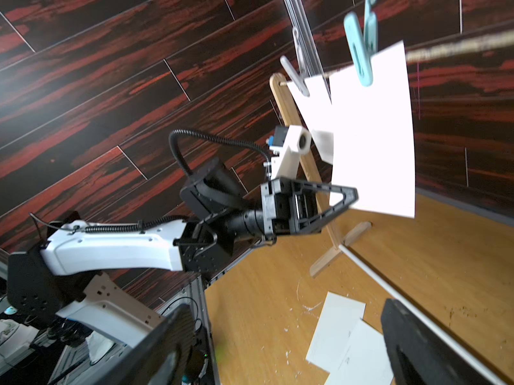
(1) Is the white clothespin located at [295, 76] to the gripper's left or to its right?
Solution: Right.
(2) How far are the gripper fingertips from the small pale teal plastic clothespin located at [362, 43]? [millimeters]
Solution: 200 mm.
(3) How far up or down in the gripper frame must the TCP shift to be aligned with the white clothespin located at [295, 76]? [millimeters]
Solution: Up: 87 mm.
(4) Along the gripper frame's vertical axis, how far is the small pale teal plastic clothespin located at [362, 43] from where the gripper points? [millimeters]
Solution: Up: 111 mm.
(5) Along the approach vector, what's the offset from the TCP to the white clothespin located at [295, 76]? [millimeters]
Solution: 271 mm.
